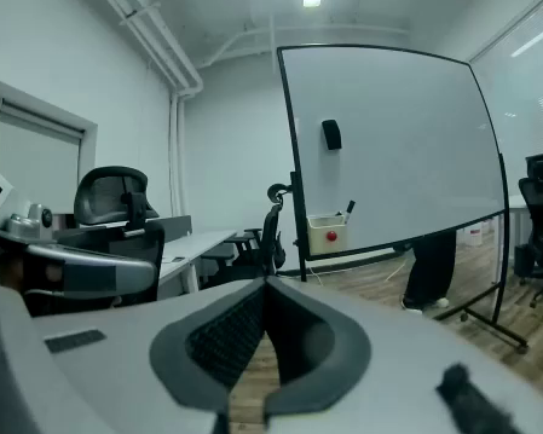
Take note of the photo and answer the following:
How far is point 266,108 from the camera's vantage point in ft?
7.619

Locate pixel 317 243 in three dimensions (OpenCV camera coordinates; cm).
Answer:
(14.2, 8.4, 56.4)

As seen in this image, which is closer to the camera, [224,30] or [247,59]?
[224,30]

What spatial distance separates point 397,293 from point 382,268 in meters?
0.661

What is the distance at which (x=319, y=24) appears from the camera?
1746 mm

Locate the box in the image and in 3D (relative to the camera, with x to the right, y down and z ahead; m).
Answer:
(327, 233), at (0.170, 0.054, 0.553)

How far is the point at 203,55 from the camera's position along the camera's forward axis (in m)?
2.007

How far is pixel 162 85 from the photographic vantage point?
181.4 cm

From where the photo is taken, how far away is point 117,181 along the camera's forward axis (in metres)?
0.495

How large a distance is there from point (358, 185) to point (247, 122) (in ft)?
7.233

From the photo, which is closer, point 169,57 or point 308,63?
point 308,63

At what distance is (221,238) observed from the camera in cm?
193.1

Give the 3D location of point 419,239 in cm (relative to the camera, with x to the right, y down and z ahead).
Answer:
(59.8, 11.1, 63.9)

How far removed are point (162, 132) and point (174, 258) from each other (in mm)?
1713

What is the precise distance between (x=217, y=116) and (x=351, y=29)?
2551 millimetres

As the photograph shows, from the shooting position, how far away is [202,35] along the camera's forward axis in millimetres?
1827

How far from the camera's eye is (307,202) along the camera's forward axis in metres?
0.651

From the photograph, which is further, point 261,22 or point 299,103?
point 261,22
